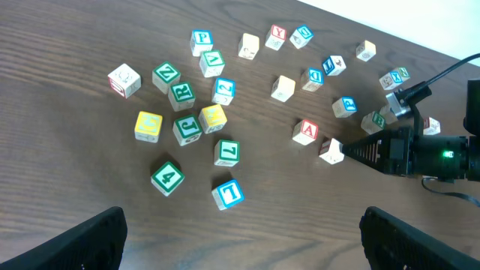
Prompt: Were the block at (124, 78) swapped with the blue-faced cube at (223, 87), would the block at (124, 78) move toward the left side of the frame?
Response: No.

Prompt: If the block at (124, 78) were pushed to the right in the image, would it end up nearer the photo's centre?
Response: Yes.

